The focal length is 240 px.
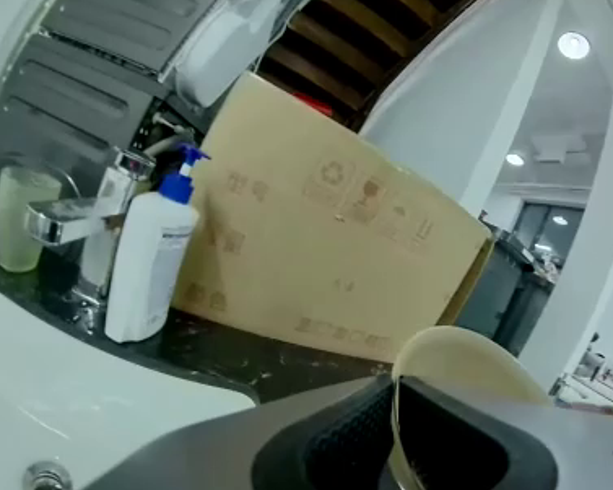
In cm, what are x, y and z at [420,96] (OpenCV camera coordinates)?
(61.4, -90.5, 124.1)

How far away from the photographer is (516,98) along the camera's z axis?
0.558 m

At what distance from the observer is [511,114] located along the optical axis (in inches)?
22.33

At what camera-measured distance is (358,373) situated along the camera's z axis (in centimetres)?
34.9

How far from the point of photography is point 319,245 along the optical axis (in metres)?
0.367

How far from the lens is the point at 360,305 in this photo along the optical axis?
41.1 cm

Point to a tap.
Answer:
[83,215]

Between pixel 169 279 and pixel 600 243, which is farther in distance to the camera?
pixel 600 243

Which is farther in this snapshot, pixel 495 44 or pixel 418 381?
pixel 495 44

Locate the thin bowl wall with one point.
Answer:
[444, 375]

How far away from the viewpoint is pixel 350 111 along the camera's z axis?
1.855m

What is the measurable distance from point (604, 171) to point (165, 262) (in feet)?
5.842

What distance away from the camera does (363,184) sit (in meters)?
0.348

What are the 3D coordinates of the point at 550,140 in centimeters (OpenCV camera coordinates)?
(463.5, -229.2, 313.6)

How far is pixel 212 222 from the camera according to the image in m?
0.339

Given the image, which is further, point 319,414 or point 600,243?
point 600,243

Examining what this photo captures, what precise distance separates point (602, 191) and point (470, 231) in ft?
4.026

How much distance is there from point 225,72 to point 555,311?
5.398 feet

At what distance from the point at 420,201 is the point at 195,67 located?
1.990 ft
